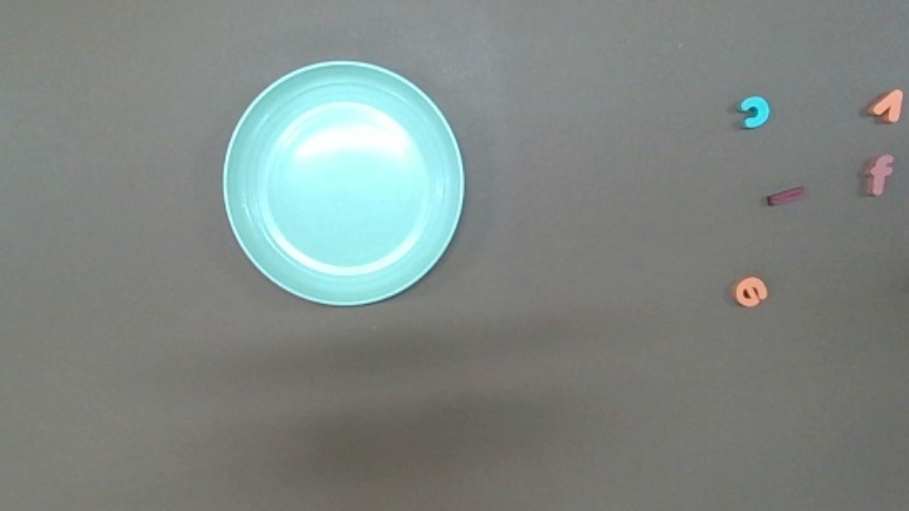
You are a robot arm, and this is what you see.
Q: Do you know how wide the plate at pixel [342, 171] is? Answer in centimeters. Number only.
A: 19.5
